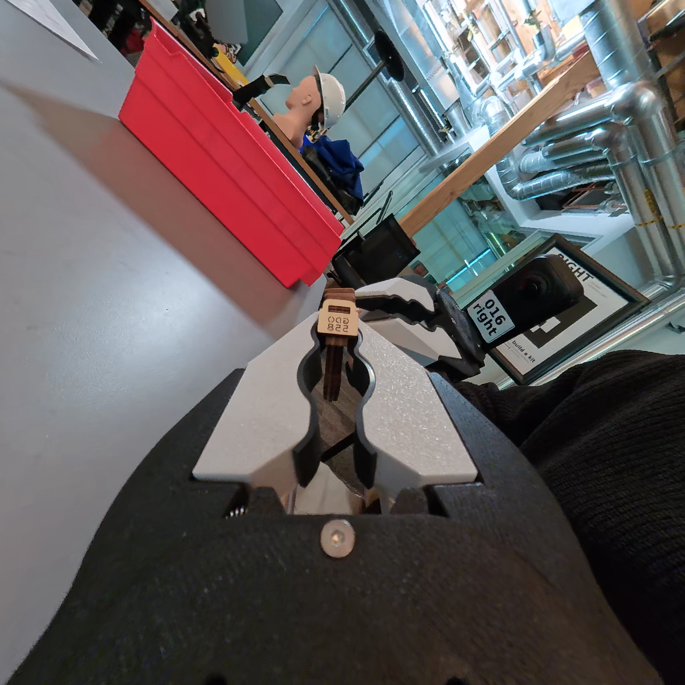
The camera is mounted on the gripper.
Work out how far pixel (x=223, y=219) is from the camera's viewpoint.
about 369 millimetres
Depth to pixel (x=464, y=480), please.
about 64 millimetres
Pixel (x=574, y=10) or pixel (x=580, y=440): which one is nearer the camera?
pixel (x=580, y=440)
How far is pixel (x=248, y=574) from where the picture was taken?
about 46 millimetres
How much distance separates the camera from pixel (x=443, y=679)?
about 37 millimetres
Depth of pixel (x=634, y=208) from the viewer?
about 2159 millimetres
